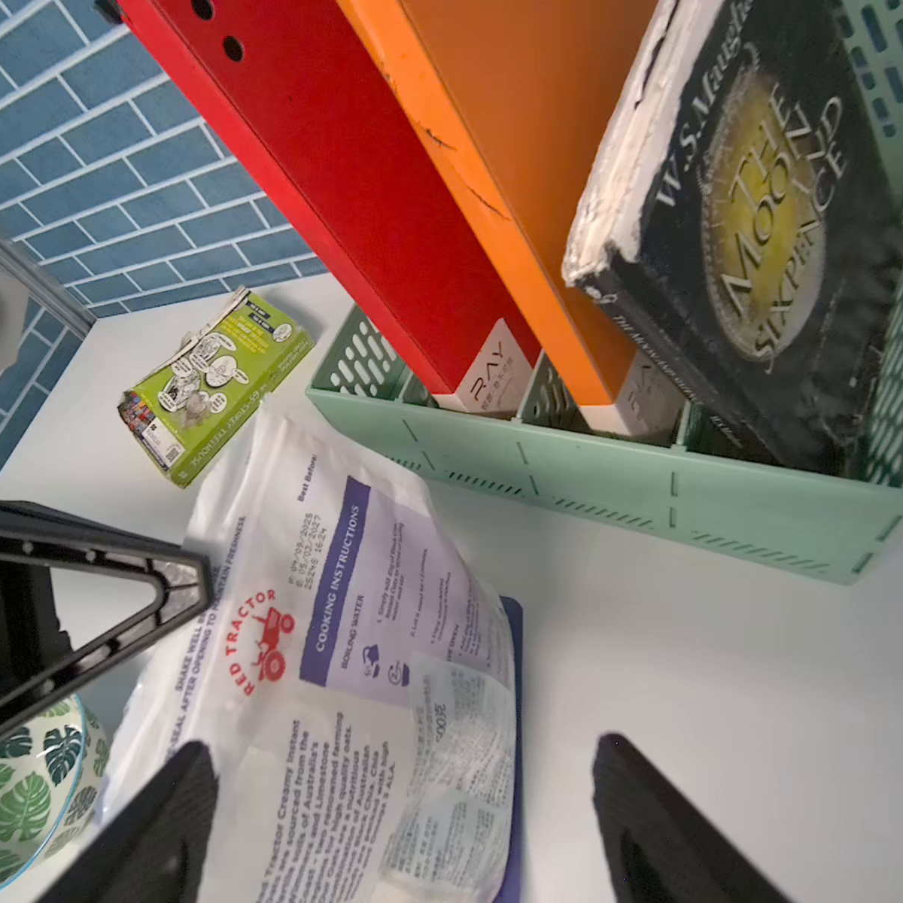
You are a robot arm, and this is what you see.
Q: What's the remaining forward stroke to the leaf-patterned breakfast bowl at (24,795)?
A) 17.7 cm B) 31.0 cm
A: A
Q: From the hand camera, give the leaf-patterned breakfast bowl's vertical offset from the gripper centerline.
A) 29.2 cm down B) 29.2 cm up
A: A
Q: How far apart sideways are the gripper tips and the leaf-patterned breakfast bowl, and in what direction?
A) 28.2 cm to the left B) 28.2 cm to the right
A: A
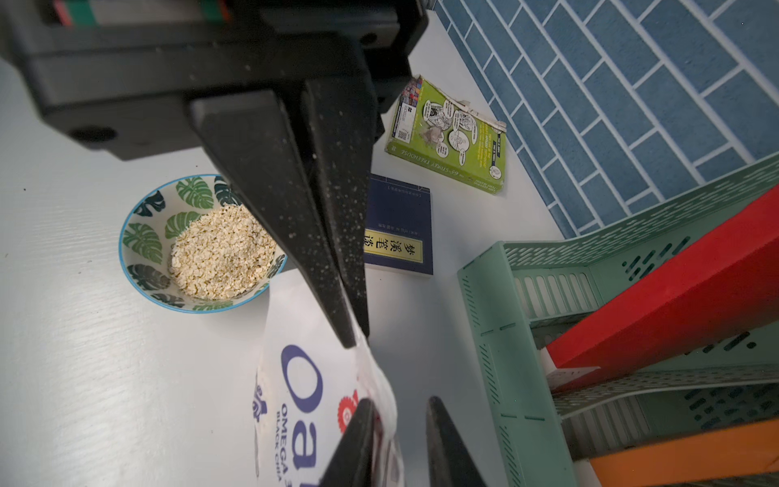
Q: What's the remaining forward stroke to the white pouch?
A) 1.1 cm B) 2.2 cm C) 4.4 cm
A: B
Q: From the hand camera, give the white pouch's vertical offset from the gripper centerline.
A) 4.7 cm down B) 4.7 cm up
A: A
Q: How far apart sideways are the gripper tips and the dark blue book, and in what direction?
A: 0.5 cm to the right.
